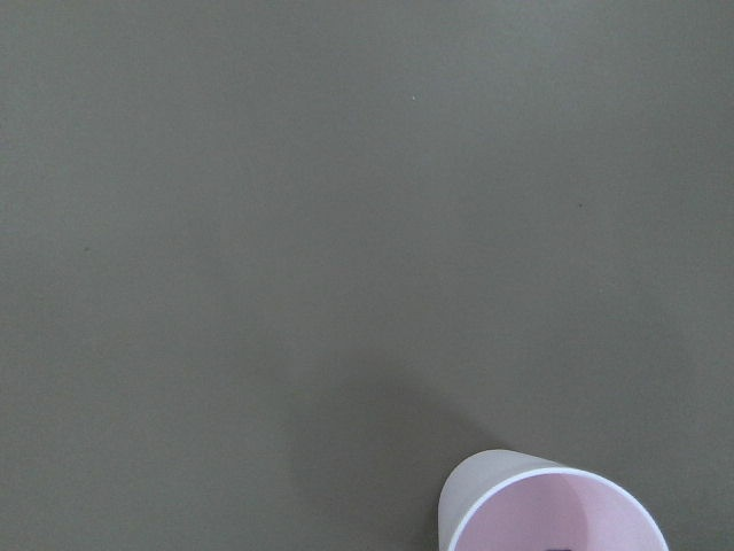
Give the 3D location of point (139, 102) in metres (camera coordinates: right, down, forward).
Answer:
(-0.117, -0.090, 0.274)

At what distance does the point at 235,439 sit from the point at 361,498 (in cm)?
6.6

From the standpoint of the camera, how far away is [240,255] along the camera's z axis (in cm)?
26.5

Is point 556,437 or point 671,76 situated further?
point 671,76

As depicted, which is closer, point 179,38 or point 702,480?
point 702,480

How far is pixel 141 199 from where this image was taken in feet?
0.877

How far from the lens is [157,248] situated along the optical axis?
0.867 feet

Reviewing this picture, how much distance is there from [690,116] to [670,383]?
13.9cm

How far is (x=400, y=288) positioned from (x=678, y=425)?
0.493ft

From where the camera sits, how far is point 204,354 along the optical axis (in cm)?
25.8

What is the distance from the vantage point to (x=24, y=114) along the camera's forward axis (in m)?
0.272

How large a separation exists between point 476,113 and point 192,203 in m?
0.152

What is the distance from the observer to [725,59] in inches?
11.15

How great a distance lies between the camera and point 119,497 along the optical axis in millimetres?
249

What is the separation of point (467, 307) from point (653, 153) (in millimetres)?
127

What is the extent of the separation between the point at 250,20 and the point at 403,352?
19.1 cm

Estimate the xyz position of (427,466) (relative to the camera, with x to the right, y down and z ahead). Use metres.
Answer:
(0.028, 0.090, 0.254)

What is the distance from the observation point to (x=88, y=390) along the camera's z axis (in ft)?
0.836

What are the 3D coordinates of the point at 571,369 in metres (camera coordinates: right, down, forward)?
(0.100, 0.044, 0.261)

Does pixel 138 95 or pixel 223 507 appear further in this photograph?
pixel 138 95

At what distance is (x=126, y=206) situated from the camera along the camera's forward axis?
0.267 metres
